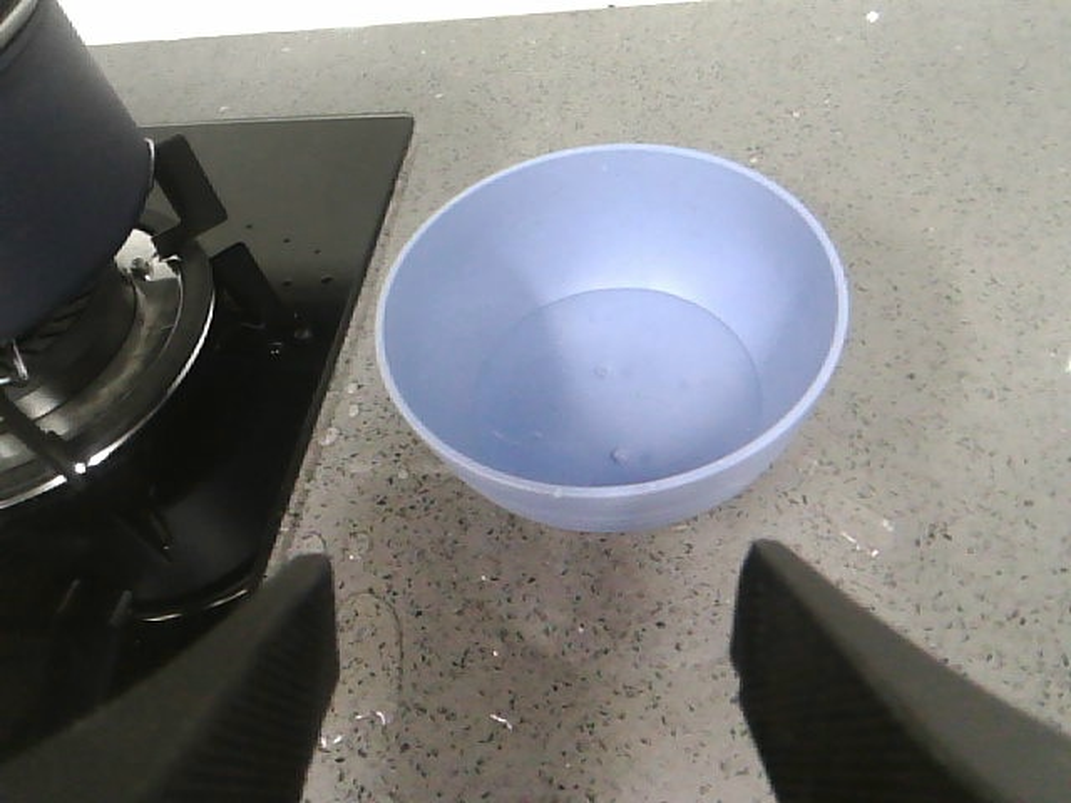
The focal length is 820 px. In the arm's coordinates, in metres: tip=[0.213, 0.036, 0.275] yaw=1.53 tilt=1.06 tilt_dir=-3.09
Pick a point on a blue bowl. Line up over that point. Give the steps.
Blue bowl: pixel (611, 335)
Spot straight below the gripper: below the image
Error right in the image ~ 0.009 m
Error up in the image ~ 0.174 m
Image right, in the arm's axes = (cos(yaw), sin(yaw)) = (cos(1.53), sin(1.53)) = (0.041, 0.999)
Image up, in the arm's axes = (-sin(yaw), cos(yaw)) = (-0.999, 0.041)
Move = error right * image right + error up * image up = 0.009 * (0.041, 0.999) + 0.174 * (-0.999, 0.041) = (-0.173, 0.016) m
New position = tip + move = (0.213, 0.036) + (-0.173, 0.016) = (0.040, 0.052) m
Length of the move = sqrt((-0.173)**2 + 0.016**2) = 0.174 m
Lined up already (within 0.02 m)? 0.174 >= 0.02, so no
